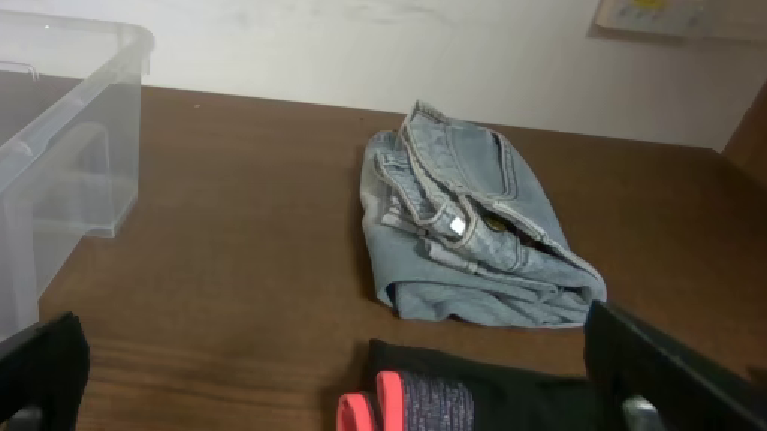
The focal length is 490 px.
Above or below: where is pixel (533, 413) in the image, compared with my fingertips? Below
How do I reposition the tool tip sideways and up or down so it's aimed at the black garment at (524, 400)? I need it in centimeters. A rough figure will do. Right 11 cm; down 14 cm
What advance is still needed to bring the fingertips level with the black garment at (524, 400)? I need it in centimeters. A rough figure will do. 10 cm
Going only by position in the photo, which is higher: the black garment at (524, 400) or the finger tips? The finger tips
